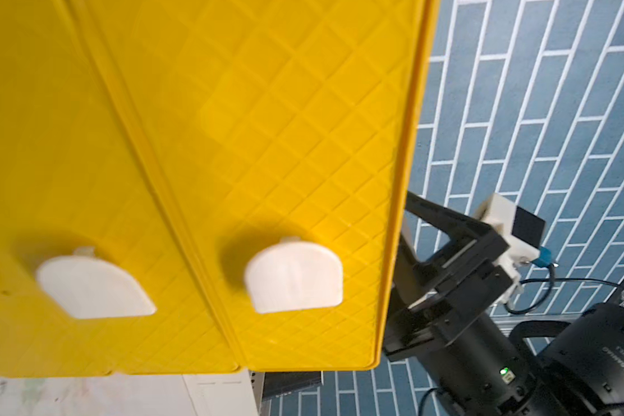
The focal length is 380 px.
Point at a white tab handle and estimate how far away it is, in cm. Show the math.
Location: (294, 276)
Edge pixels: (243, 279), (343, 269)
Size in pixels = √((343 - 243)² + (279 - 269)²) = 100 px
Actual size ≈ 3.4 cm
Distance from the camera = focal length × actual size / size in pixels = 380 × 3.4 / 100 = 12.9 cm
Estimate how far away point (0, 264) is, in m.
0.138
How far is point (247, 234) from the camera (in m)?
0.124
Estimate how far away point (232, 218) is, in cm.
11.9
